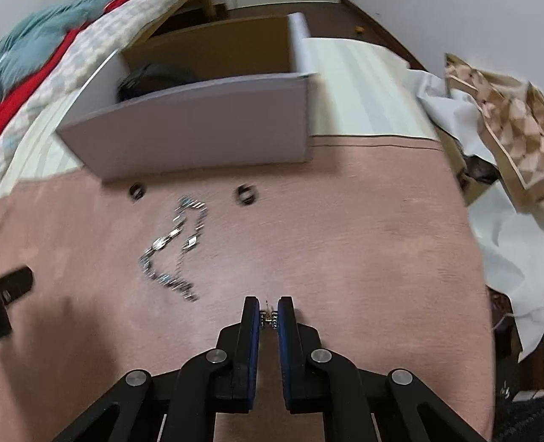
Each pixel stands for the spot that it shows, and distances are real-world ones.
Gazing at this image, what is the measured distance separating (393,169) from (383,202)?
30mm

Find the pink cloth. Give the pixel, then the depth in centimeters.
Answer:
(355, 247), 14.3 centimeters

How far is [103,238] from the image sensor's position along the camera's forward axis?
0.162 meters

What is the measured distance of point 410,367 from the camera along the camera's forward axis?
4.26 inches

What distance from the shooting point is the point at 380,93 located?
210 millimetres

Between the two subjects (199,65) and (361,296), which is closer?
(361,296)

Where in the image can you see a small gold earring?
(269,315)

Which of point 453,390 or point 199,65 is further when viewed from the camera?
point 199,65

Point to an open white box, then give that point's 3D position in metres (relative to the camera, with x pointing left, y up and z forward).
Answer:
(202, 128), at (0.041, 0.056, 0.146)

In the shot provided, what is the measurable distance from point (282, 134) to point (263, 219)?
0.053 m

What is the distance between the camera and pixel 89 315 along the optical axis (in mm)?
135

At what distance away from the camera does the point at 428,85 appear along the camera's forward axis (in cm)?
57.0

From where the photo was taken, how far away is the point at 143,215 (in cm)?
16.7

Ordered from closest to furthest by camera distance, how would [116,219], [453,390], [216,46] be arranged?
1. [453,390]
2. [116,219]
3. [216,46]

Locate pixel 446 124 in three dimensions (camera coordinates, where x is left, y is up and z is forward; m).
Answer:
(-0.417, 0.237, 0.496)

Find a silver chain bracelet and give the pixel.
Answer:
[172,247]

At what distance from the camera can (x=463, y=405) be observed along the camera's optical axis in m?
0.090

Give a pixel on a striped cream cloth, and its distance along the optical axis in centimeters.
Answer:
(359, 90), 21.4 centimeters

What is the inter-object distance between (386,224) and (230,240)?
0.307ft

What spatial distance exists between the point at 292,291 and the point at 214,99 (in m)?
0.111

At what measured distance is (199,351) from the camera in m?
0.123

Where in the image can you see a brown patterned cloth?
(511, 119)

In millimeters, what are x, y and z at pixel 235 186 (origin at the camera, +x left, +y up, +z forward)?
(24, 23, 170)
